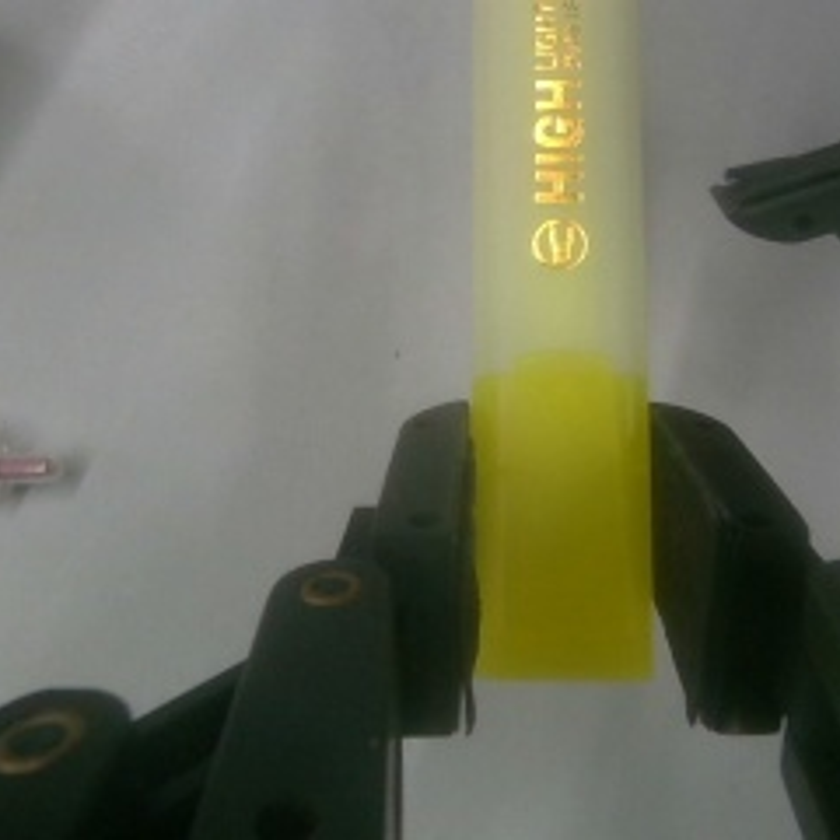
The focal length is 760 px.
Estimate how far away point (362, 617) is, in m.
0.064
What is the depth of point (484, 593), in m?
0.082
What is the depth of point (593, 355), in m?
0.086
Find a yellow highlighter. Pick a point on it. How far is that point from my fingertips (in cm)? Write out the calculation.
Where the fingertips would meet: pixel (551, 470), depth ≈ 11.4 cm
Yellow highlighter: pixel (561, 253), depth ≈ 8.8 cm
Forward = object depth - fingertip depth = 8.8 - 11.4 = -2.6 cm
Right of the fingertips ≈ -0.1 cm
Down from the fingertips ≈ -2.7 cm
Straight-line distance = √(forward² + right² + down²) = √((-2.6)² + (-0.1)² + (-2.7)²) = 3.7 cm
